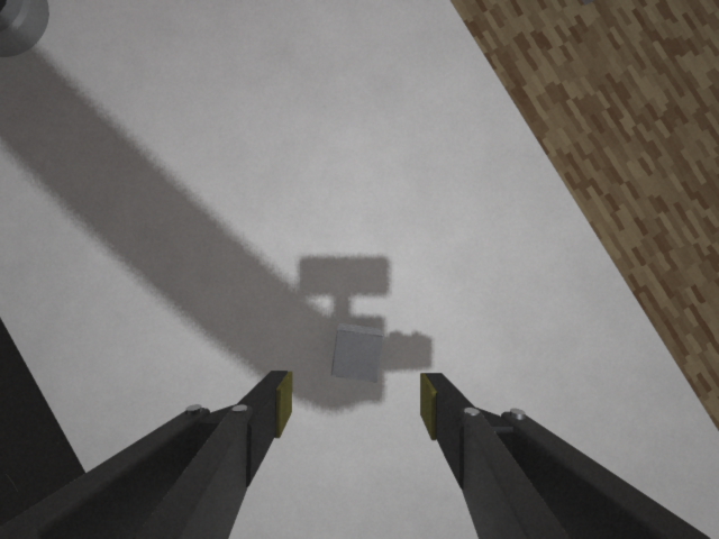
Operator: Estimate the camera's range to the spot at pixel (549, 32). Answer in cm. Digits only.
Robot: 105.9
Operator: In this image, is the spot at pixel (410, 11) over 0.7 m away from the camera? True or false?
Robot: False.
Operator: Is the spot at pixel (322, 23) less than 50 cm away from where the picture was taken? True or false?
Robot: True.
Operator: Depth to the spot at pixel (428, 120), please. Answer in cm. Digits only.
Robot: 29.8
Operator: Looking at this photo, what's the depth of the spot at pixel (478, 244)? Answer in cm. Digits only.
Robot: 29.3
